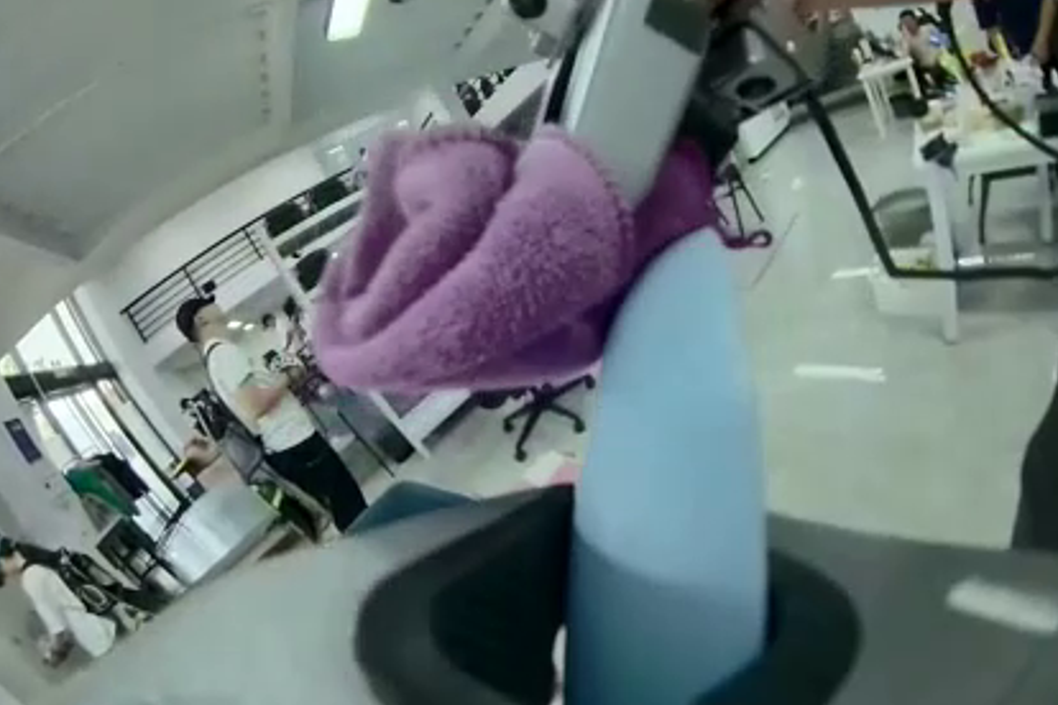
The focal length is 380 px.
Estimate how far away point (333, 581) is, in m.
0.044
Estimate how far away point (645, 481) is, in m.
0.072
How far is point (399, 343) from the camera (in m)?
0.083
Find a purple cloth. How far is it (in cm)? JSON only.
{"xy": [486, 269], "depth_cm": 8.1}
